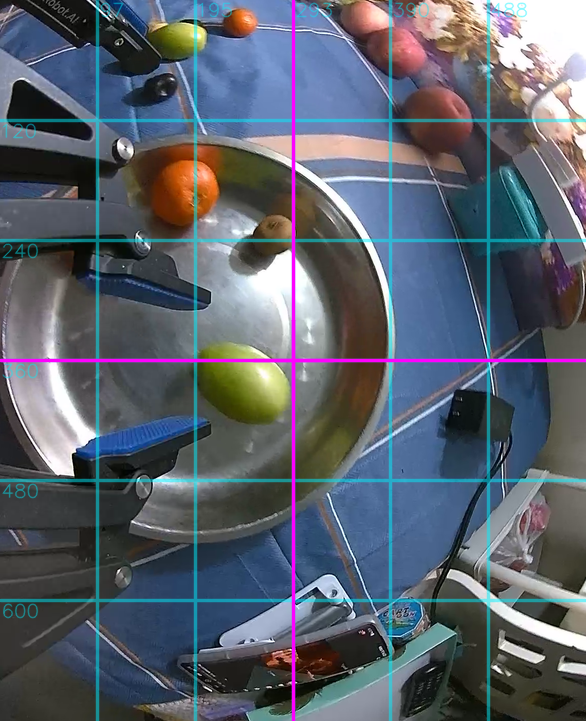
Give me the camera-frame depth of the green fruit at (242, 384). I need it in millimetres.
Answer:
159
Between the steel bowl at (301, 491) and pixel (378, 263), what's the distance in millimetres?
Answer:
149
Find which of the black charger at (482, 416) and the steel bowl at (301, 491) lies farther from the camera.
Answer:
black charger
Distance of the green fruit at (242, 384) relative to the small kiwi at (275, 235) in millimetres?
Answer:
91
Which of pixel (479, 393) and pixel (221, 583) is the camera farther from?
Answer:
pixel (479, 393)
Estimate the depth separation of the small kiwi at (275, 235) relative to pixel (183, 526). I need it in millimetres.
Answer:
31
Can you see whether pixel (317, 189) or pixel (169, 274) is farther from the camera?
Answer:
pixel (317, 189)
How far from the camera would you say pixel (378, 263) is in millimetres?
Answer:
192
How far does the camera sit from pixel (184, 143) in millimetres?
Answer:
145
